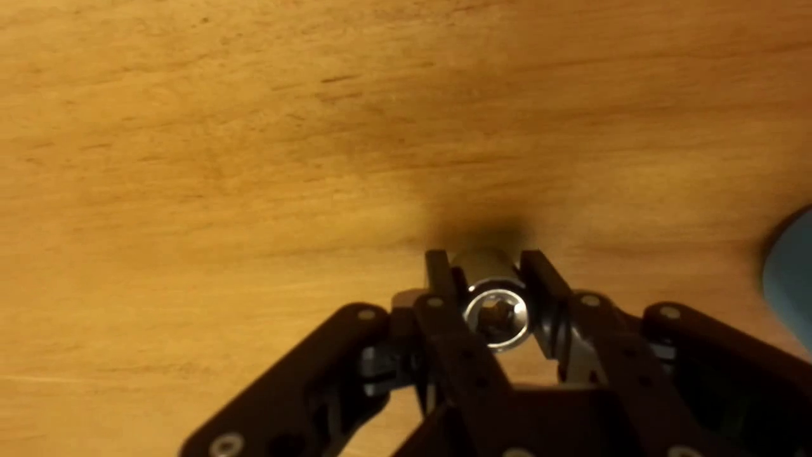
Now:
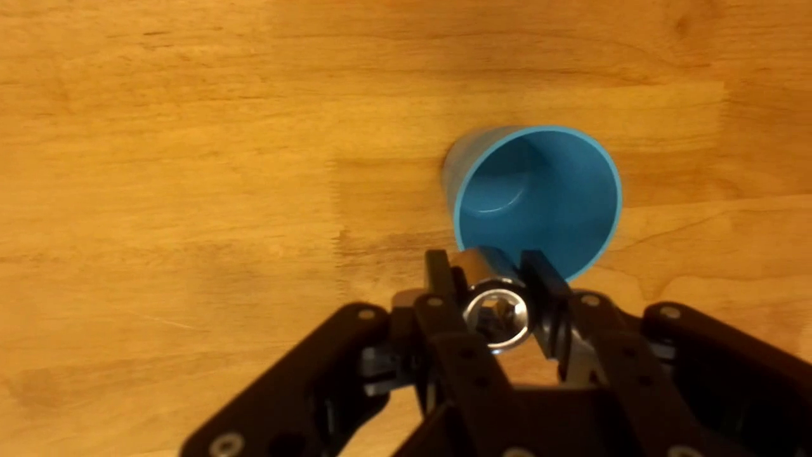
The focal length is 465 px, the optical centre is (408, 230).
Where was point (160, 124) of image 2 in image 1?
[337, 204]
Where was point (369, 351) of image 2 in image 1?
on the gripper
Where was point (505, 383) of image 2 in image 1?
on the gripper
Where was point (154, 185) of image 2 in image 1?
[326, 283]
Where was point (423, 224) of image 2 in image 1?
hidden
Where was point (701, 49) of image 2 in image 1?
out of view
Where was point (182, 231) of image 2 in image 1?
hidden
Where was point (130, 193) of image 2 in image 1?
[295, 294]
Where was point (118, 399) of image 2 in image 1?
out of view
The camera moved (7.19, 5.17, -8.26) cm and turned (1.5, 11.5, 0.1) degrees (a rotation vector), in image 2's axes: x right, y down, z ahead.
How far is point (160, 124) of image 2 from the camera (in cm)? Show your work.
Match in image 1: (337, 204)
Lens distortion: small
Corrected for the turn = (337, 204) rotated by (-1.5, -11.5, -0.1) degrees = (237, 215)
Parallax in y = 215 - 124 = 91 px
Pixels from centre = 215 - 230 = -15 px
Depth = (focal length · move down - pixels from centre · move ahead) / parallax = (465 · 5.17 - (-15) · (-8.26)) / 91 = (2404.05 - 123.9) / 91 = 2280.15 / 91 = 25.1 cm
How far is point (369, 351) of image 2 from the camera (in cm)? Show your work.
Match in image 1: it moves with the camera, so can't triangulate
Estimated depth ≈ 11.1 cm
